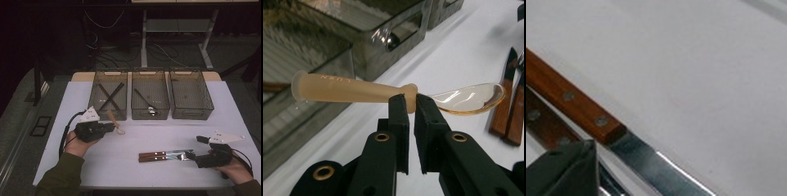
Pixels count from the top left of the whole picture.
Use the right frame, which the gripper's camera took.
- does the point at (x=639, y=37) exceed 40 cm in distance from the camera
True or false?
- False.
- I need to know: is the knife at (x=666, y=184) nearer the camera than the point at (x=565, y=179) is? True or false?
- False.
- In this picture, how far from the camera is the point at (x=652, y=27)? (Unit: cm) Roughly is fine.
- Approximately 24 cm.
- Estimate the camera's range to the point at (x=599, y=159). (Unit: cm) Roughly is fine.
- 18 cm or so.
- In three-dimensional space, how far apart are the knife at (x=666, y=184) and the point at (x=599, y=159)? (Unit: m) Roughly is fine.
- Around 0.04 m, point to point.
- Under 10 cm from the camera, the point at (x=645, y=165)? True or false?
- False.
